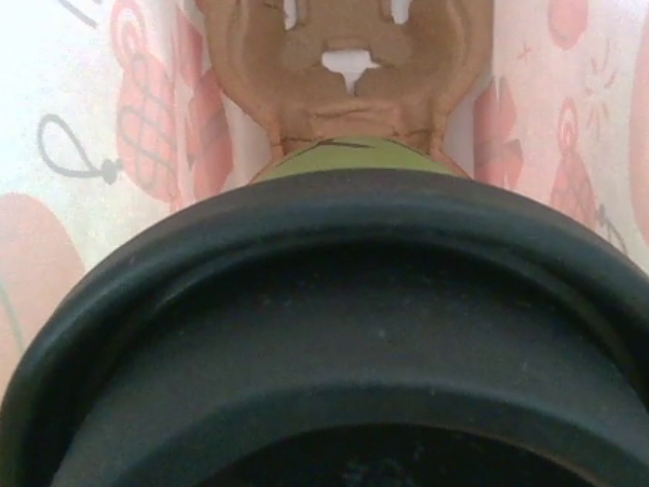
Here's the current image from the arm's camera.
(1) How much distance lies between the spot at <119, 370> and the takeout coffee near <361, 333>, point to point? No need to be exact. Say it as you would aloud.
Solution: twenty-eight millimetres
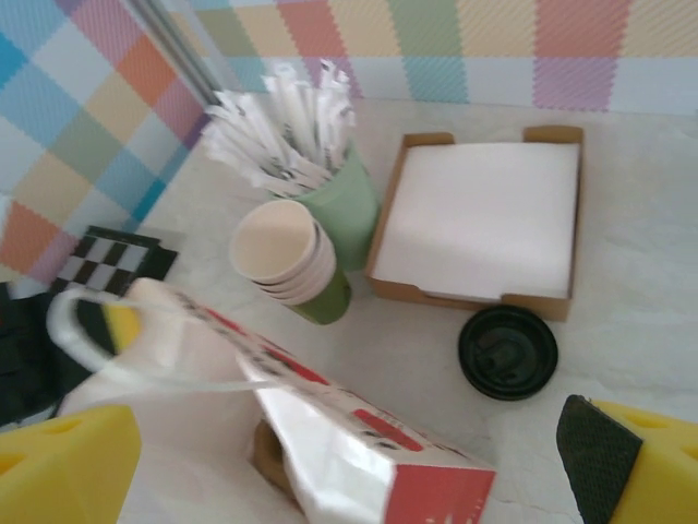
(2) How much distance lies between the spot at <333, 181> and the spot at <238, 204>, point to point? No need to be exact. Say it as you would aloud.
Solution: three hundred four millimetres
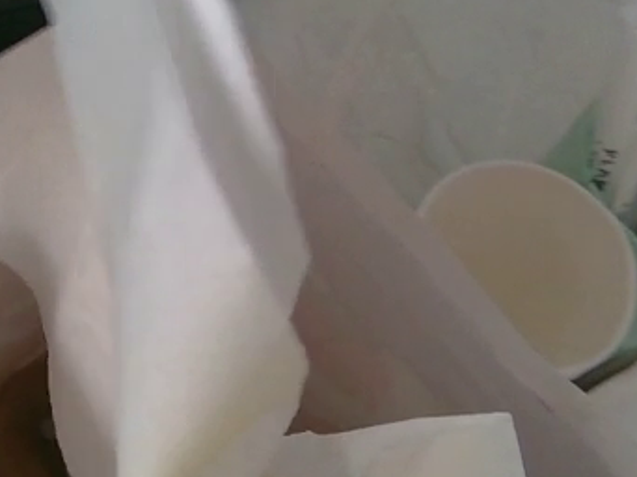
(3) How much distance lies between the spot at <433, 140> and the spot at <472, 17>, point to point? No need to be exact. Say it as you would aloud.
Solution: one hundred eighteen millimetres
